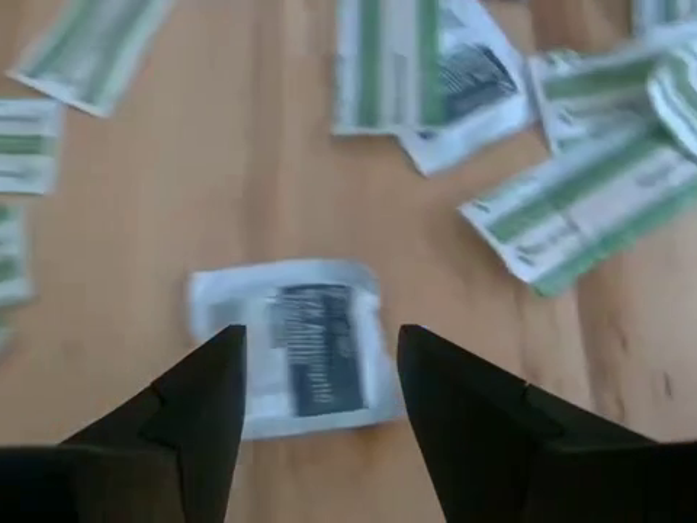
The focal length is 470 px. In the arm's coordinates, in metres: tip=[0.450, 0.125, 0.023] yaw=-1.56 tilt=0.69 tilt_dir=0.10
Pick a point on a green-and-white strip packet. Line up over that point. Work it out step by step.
Green-and-white strip packet: at (80, 64)
Going straight down, the gripper lands at: (327, 355)
Gap right in the picture ≈ -0.082 m
Gap up in the picture ≈ 0.097 m
Picture right, in the arm's axes = (cos(yaw), sin(yaw)) = (cos(-1.56), sin(-1.56)) = (0.011, -1.000)
Picture up, in the arm's axes = (-sin(yaw), cos(yaw)) = (1.000, 0.011)
Move = gap right · picture right + gap up · picture up = -0.082 · (0.011, -1.000) + 0.097 · (1.000, 0.011) = (0.096, 0.083) m
Goal = tip + move = (0.450, 0.125) + (0.096, 0.083) = (0.546, 0.208) m
Length of the move = √(0.096² + 0.083²) = 0.127 m
Lined up to begin with (within 0.02 m)? 0.127 ≥ 0.02, so no
